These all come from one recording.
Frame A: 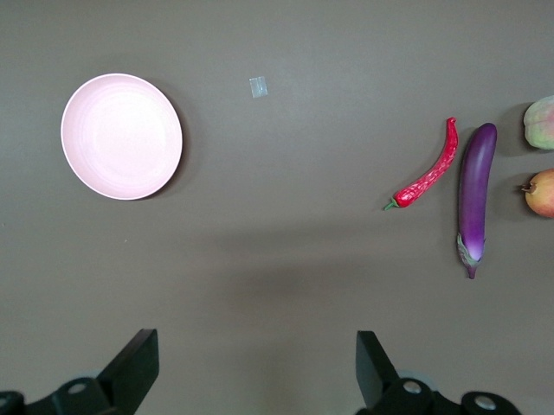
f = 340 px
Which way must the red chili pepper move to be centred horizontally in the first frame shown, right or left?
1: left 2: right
1
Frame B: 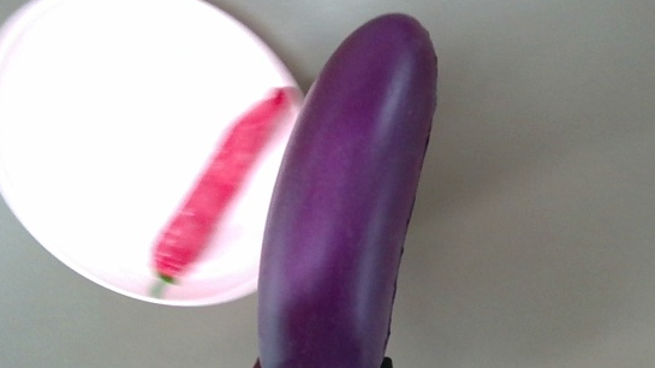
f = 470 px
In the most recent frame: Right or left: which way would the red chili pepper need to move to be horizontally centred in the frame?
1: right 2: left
1
